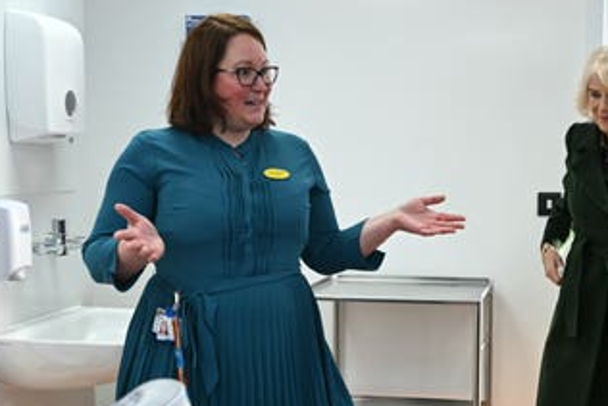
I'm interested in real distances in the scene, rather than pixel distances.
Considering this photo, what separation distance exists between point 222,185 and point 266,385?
403mm

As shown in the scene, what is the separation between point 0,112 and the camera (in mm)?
3161

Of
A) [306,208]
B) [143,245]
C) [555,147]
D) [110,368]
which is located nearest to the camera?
[143,245]

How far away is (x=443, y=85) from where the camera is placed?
3.69 metres

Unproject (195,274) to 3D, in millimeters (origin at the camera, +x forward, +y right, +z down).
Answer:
(2083, -214, 140)

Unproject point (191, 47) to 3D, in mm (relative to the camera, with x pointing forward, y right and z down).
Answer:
(2119, -222, -307)

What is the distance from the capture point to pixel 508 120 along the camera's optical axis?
3.64 metres

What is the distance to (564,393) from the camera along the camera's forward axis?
119 inches

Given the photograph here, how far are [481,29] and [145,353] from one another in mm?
2009

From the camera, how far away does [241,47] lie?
2089 mm

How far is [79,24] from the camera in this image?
12.5 ft

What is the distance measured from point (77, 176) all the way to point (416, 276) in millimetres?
1261

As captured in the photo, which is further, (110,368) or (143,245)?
(110,368)

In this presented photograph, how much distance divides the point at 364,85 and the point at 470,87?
1.20 feet

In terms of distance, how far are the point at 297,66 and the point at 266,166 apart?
5.58ft

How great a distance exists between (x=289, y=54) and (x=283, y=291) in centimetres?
179

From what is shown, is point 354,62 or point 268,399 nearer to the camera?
point 268,399

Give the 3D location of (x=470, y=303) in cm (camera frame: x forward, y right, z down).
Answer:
(327, 52, 31)

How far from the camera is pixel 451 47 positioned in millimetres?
3673

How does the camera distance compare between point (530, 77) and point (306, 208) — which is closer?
point (306, 208)

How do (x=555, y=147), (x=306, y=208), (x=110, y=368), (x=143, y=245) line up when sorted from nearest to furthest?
1. (x=143, y=245)
2. (x=306, y=208)
3. (x=110, y=368)
4. (x=555, y=147)

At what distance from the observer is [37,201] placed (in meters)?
3.46

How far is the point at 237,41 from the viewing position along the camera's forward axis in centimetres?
209
